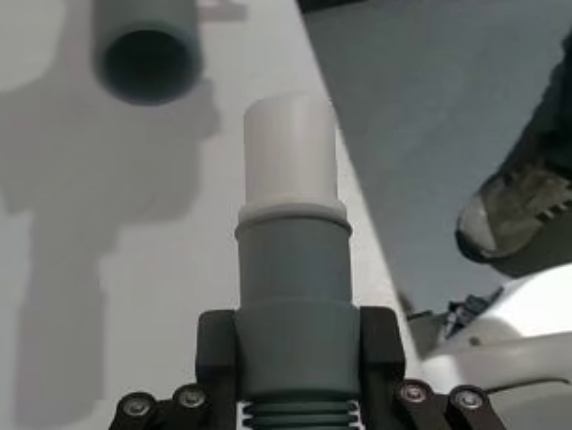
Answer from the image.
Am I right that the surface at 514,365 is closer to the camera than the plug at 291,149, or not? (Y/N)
N.
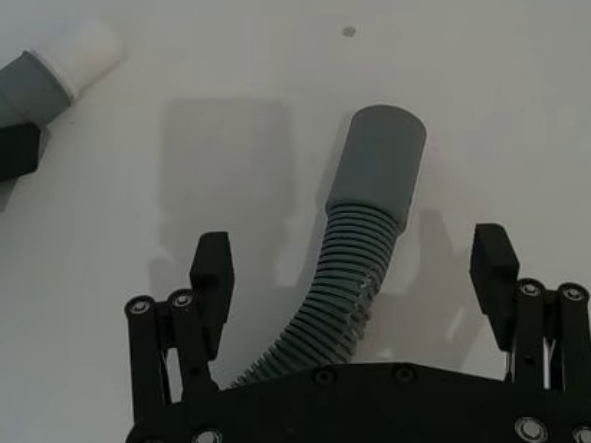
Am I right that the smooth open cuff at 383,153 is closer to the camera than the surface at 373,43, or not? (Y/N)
Y.
